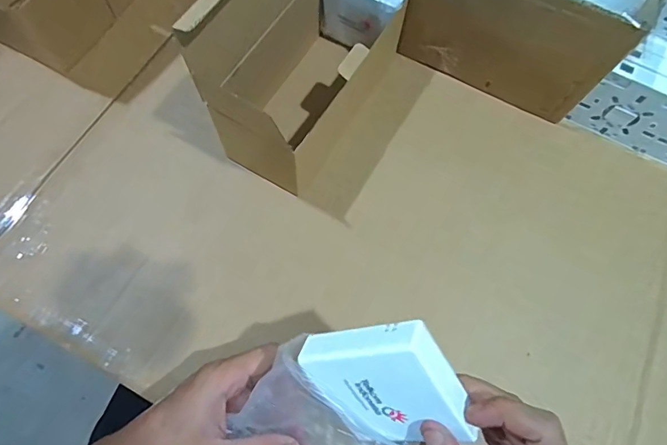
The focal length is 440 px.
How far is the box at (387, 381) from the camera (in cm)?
27.4
